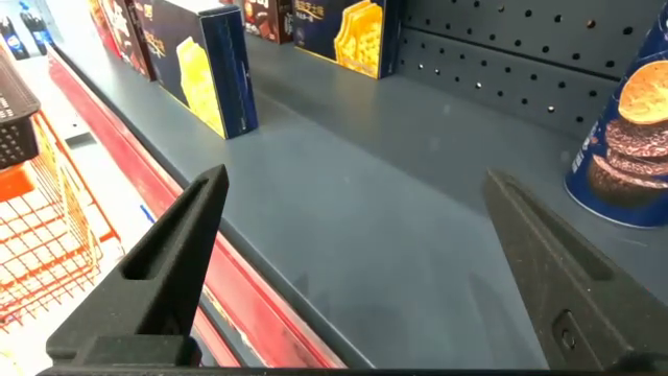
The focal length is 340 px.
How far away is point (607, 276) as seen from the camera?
81 millimetres

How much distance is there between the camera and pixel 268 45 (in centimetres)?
51.0

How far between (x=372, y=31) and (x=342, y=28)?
0.157ft

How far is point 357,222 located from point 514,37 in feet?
0.884

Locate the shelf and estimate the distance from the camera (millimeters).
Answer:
(364, 209), 256 millimeters

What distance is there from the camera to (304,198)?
0.263 meters

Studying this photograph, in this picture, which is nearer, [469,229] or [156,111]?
[469,229]

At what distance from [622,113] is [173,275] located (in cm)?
28.5

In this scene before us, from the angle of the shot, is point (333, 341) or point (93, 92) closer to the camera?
point (333, 341)

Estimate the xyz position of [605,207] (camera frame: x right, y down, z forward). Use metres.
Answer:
(0.201, 0.014, 0.252)

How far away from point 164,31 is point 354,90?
0.657ft

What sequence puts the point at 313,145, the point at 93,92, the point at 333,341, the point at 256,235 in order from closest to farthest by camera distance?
the point at 333,341, the point at 256,235, the point at 313,145, the point at 93,92

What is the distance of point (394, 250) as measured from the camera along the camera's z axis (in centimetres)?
22.9

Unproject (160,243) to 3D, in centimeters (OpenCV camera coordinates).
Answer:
(-4.6, 1.5, 9.1)

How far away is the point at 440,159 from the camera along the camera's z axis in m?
0.300

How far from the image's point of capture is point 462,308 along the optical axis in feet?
0.653

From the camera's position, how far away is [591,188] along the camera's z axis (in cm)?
25.7

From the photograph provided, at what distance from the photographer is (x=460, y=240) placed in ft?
0.774
